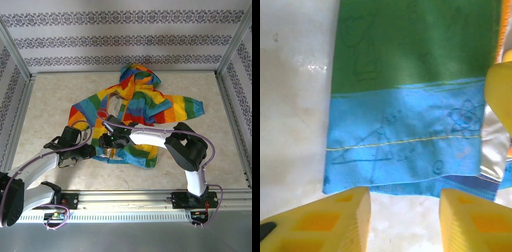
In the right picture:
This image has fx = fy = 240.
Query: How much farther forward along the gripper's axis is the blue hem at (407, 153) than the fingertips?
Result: 2.3cm
